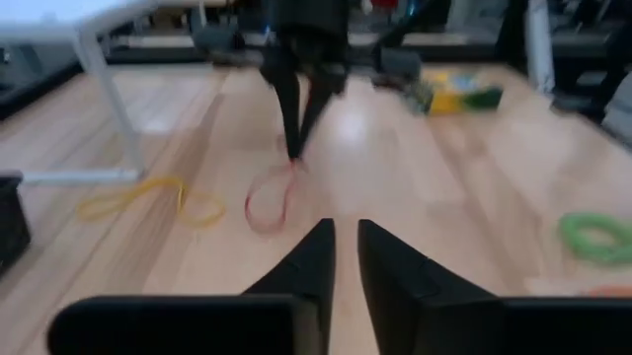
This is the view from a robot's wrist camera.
Quick sanity check: is the black basket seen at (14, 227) closer than 200 millimeters to the end effector tips? True or false?
Answer: False
